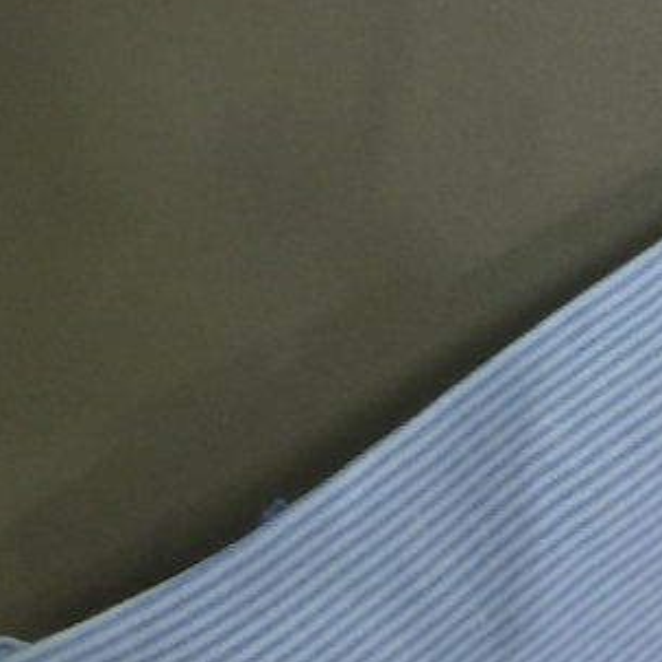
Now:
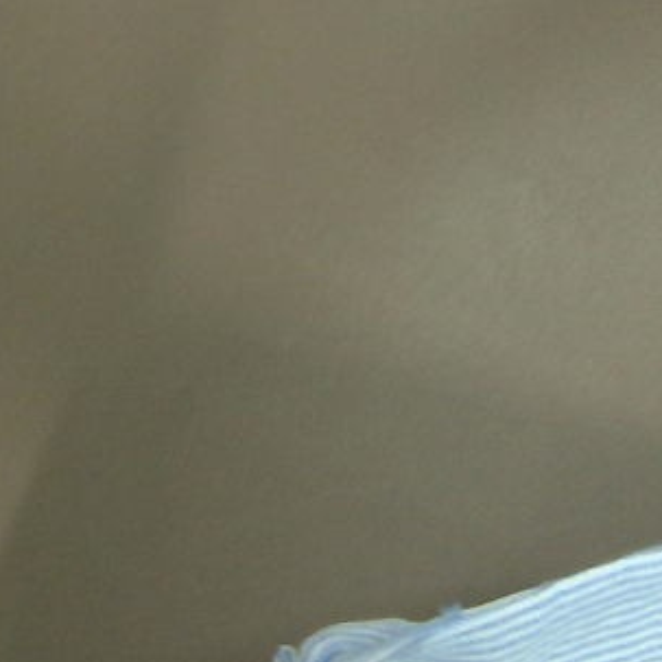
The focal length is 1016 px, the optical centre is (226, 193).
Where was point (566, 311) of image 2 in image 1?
out of view
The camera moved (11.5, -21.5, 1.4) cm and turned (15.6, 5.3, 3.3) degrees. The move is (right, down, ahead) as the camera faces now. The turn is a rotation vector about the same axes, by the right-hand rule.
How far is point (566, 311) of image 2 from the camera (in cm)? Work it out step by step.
Same point in image 1: out of view, so can't triangulate
Depth by eye ≈ 27.0 cm
